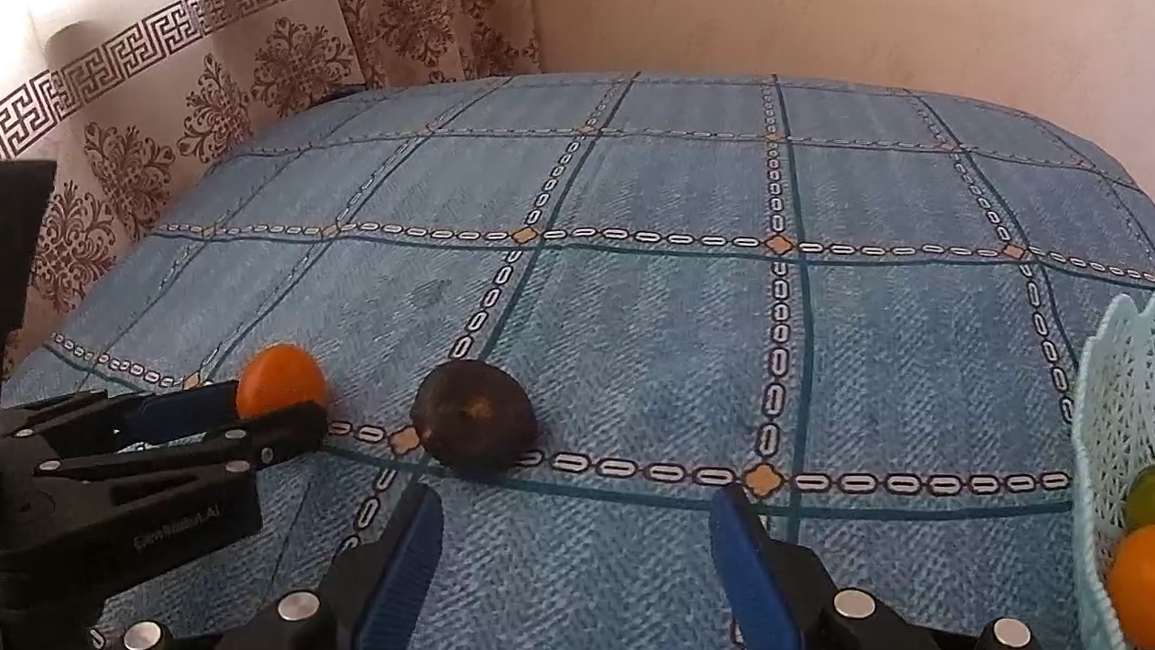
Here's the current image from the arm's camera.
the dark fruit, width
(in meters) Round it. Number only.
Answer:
0.04
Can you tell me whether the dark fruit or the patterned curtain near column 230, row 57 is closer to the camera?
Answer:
dark fruit
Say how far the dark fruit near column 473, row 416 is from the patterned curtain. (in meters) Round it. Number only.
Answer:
0.58
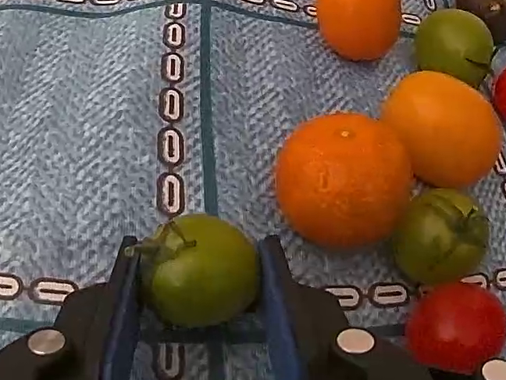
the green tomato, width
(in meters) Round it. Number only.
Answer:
0.03
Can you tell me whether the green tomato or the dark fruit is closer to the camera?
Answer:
green tomato
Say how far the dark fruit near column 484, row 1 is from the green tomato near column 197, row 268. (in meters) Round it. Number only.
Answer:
0.19
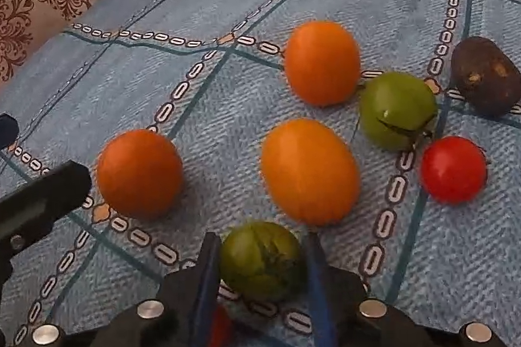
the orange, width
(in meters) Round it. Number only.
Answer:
0.04
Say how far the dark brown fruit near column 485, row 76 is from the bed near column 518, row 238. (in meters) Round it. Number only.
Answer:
0.07
